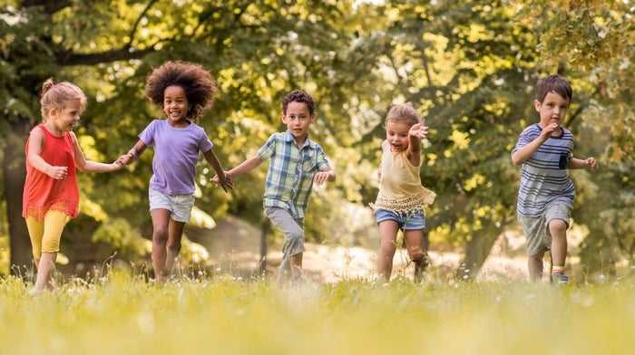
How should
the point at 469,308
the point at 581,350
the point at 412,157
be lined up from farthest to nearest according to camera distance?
the point at 412,157
the point at 469,308
the point at 581,350

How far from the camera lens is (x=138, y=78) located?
3214 cm

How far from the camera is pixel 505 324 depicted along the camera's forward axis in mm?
6450

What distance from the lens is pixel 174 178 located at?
1499 centimetres

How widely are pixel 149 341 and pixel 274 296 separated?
3270mm

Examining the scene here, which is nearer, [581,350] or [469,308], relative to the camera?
[581,350]

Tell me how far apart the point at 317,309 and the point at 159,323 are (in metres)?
1.26

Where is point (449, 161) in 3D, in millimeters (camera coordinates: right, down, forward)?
(2380, -286, 31489)

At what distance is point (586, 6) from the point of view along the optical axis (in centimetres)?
1870

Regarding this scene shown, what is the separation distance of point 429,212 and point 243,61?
5.97 metres

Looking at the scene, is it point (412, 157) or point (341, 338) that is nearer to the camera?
point (341, 338)

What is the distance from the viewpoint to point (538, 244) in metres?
14.9

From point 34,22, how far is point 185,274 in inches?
733

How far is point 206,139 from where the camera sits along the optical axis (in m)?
15.5

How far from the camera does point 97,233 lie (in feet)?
119

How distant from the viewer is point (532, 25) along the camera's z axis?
67.3 feet

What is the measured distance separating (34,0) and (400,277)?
2172 centimetres

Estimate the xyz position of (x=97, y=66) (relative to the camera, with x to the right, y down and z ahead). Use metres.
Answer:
(-4.70, -2.37, 37.30)

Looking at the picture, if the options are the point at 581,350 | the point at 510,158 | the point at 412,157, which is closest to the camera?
the point at 581,350

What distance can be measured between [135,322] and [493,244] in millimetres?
27629

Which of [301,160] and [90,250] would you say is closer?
[301,160]

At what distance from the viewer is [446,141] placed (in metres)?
33.4

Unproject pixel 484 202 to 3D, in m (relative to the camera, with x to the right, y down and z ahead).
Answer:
(3.06, 0.46, 31.92)
